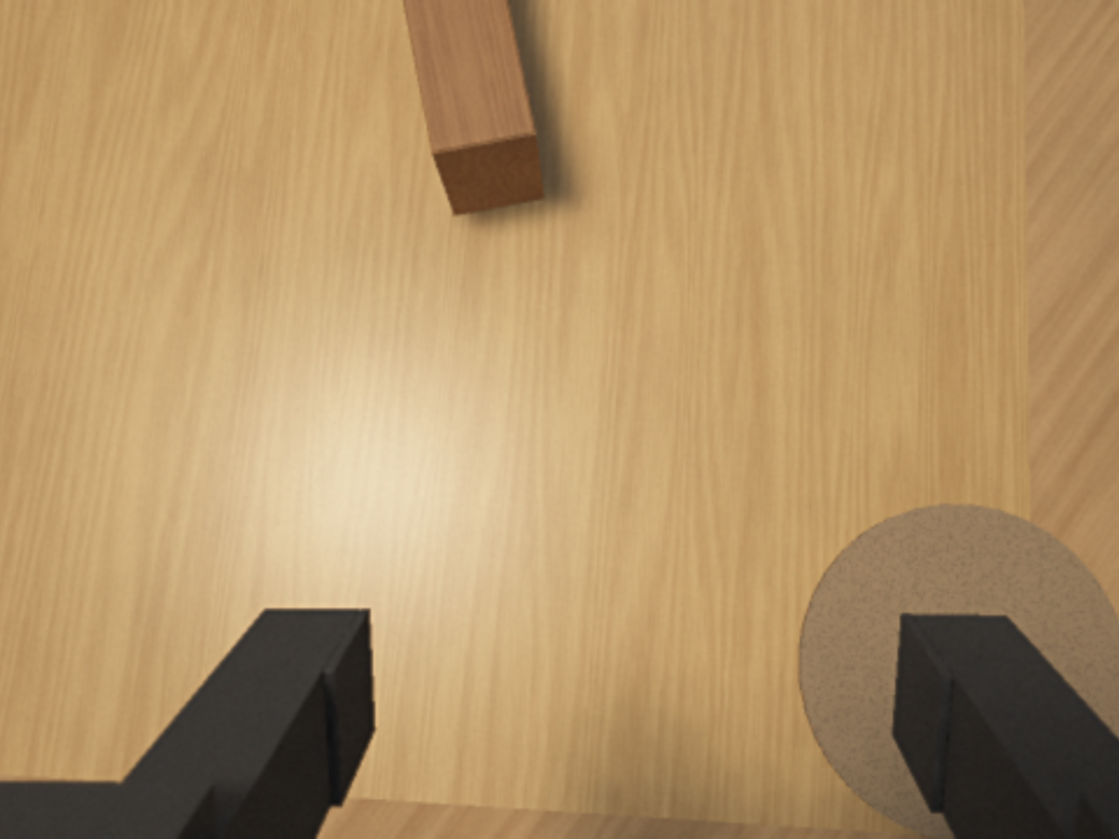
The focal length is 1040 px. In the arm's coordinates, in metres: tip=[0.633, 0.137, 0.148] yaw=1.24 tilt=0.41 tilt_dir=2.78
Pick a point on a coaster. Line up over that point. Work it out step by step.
Coaster: pixel (942, 579)
Going straight down, the gripper lands at: (615, 644)
Error right in the image ≈ 0.092 m
Error up in the image ≈ 0.019 m
Image right, in the arm's axes = (cos(yaw), sin(yaw)) = (cos(1.24), sin(1.24)) = (0.325, 0.946)
Image up, in the arm's axes = (-sin(yaw), cos(yaw)) = (-0.946, 0.325)
Move = error right × image right + error up × image up = 0.092 × (0.325, 0.946) + 0.019 × (-0.946, 0.325) = (0.012, 0.093) m
New position = tip + move = (0.633, 0.137) + (0.012, 0.093) = (0.645, 0.230) m
Length of the move = √(0.012² + 0.093²) = 0.094 m
Already lined up (within 0.02 m)? 0.094 ≥ 0.02, so no
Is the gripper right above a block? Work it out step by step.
Block: pixel (474, 103)
Going straight down, the gripper lands at: (615, 644)
Error right in the image ≈ -0.039 m
Error up in the image ≈ 0.141 m
Image right, in the arm's axes = (cos(yaw), sin(yaw)) = (cos(1.24), sin(1.24)) = (0.325, 0.946)
Image up, in the arm's axes = (-sin(yaw), cos(yaw)) = (-0.946, 0.325)
Move = error right × image right + error up × image up = -0.039 × (0.325, 0.946) + 0.141 × (-0.946, 0.325) = (-0.146, 0.009) m
New position = tip + move = (0.633, 0.137) + (-0.146, 0.009) = (0.487, 0.146) m
Length of the move = √((-0.146)² + 0.009²) = 0.146 m
Lined up (within 0.02 m)? 0.146 ≥ 0.02, so no
